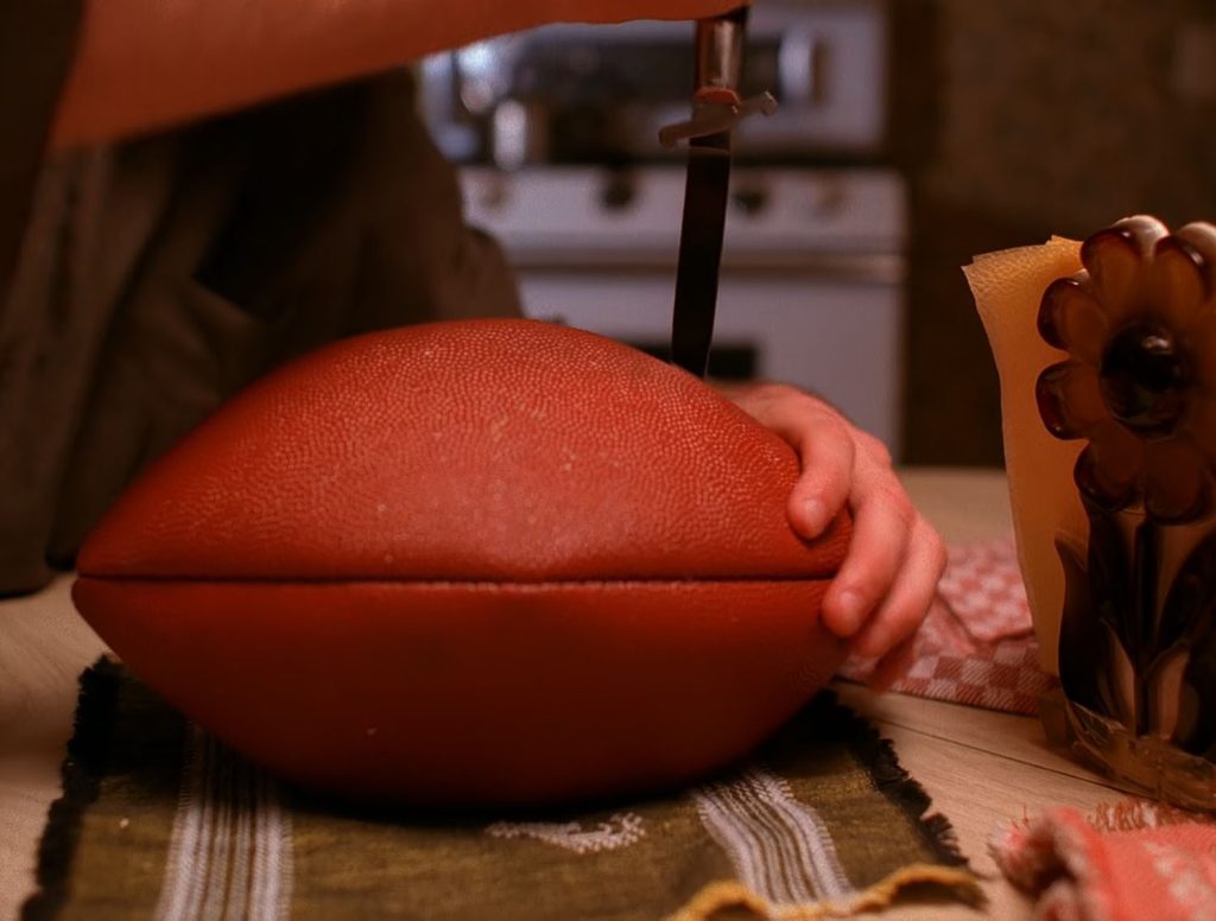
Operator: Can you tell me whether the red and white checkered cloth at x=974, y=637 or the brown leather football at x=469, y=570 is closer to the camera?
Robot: The brown leather football
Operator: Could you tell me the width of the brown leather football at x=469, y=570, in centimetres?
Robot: Approximately 16.6 centimetres
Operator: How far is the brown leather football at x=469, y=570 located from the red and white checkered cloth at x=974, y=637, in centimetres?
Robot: Approximately 34.9 centimetres
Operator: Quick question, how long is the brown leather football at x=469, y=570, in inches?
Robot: Approximately 10.2 inches
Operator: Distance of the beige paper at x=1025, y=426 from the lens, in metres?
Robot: Approximately 0.862 metres
